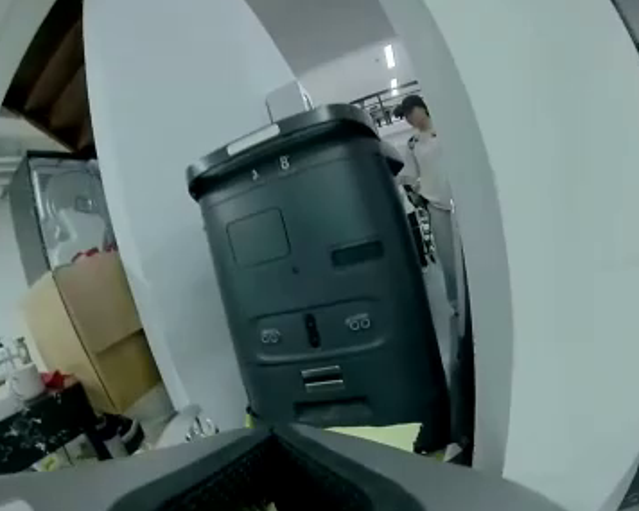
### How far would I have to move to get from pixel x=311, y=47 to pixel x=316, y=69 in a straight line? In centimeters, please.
approx. 58.5 centimeters

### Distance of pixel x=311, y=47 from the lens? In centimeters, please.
approx. 447.4 centimeters

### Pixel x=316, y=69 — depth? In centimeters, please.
approx. 505.0 centimeters

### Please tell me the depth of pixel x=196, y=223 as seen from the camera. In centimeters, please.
approx. 93.6 centimeters

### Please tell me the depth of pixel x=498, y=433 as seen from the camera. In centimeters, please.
approx. 27.1 centimeters

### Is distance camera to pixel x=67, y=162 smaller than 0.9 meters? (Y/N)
N

